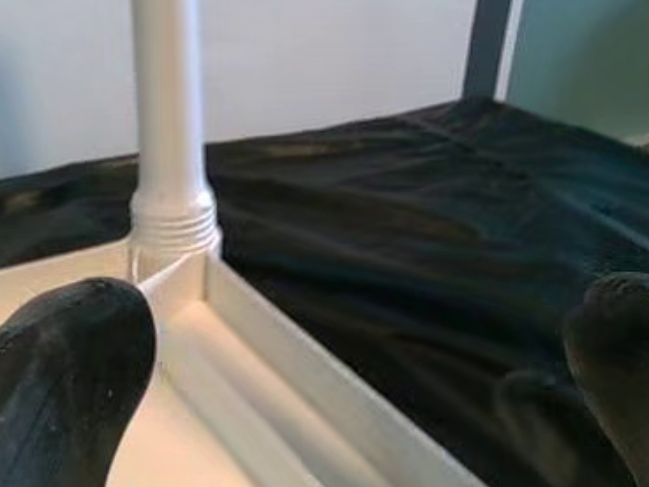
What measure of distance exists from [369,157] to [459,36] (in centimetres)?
28.9

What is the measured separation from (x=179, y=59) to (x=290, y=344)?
0.166 metres

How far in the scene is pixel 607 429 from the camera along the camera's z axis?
3.76 inches

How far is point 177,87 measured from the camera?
1.292 ft

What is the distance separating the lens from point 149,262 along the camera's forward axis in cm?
44.5

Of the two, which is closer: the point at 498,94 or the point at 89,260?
the point at 89,260

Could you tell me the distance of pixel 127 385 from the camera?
9.1 cm

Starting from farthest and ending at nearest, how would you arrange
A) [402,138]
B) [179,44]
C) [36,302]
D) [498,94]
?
[498,94]
[402,138]
[179,44]
[36,302]

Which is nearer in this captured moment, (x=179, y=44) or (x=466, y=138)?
(x=179, y=44)

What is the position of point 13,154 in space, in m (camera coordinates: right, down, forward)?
(-0.292, -0.084, 0.656)

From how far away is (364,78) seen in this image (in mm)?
873

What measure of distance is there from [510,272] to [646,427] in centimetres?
45.6

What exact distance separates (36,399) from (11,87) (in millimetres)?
644

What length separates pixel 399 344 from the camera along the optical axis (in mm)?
458

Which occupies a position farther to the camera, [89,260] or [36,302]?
[89,260]

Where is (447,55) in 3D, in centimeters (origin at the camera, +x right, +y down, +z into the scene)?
(16.1, -24.6, 93.8)

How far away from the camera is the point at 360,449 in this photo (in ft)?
1.139

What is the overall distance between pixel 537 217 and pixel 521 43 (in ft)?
1.717

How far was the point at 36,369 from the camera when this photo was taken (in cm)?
6.9

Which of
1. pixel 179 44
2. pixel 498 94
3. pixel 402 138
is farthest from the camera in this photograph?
pixel 498 94

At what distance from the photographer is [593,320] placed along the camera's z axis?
96 millimetres

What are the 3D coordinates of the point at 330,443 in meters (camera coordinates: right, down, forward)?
(0.003, 0.102, 0.356)

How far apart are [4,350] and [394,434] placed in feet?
0.899
